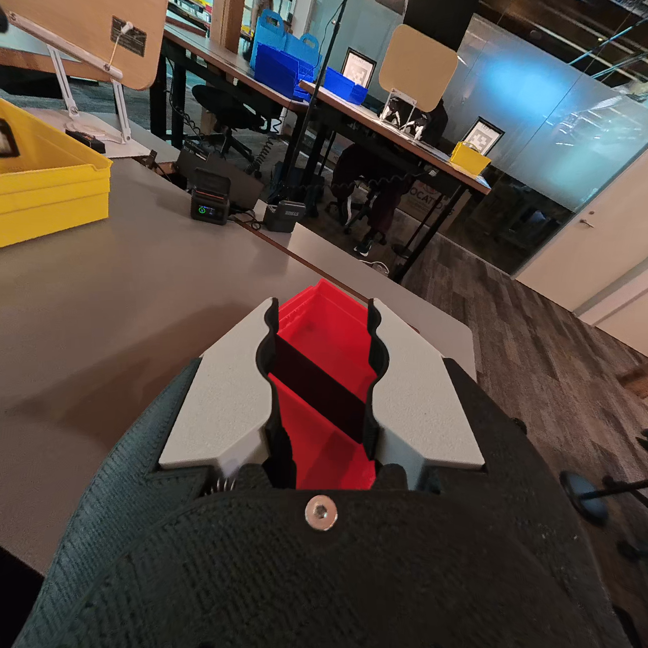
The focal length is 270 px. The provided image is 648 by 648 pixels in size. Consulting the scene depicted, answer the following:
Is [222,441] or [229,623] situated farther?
[222,441]

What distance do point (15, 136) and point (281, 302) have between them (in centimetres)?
52.9

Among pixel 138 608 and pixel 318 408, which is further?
pixel 318 408

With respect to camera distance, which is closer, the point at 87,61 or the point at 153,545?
the point at 153,545

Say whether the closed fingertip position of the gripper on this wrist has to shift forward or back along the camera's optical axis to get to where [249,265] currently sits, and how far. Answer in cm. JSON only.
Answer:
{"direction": "forward", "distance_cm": 41.6}

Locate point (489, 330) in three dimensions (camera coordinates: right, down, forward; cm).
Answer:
(142.0, 5.9, 233.8)

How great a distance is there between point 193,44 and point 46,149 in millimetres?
1847

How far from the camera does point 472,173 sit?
1.691 metres

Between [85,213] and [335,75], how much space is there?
6.265 ft

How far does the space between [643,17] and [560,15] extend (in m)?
0.629

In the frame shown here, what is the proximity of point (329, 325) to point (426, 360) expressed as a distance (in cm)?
39.1

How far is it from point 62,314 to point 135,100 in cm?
364.3

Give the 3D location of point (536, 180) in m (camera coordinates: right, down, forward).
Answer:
(2.426, -1.640, 3.105)

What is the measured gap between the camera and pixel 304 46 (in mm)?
1810

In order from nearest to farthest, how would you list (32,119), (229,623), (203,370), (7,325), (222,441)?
(229,623) < (222,441) < (203,370) < (7,325) < (32,119)

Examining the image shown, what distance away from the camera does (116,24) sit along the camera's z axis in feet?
1.751

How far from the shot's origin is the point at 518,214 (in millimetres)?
3348

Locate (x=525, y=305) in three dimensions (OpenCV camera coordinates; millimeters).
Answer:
(2316, -212, 3128)

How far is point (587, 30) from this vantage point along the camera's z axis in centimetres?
246.1

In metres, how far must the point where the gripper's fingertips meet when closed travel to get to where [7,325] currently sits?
0.401

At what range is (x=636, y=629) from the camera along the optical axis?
1.047 m

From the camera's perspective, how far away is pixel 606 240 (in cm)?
313.5

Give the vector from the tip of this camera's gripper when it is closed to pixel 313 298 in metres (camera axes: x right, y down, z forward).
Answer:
(-0.018, -0.030, 0.300)

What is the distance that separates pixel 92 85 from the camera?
2.641 meters

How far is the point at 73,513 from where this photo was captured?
23.5 centimetres

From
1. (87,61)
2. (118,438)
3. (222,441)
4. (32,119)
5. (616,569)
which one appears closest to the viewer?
(222,441)

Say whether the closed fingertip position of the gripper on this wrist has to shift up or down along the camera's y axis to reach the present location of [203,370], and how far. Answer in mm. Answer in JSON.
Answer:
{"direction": "down", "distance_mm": 29}
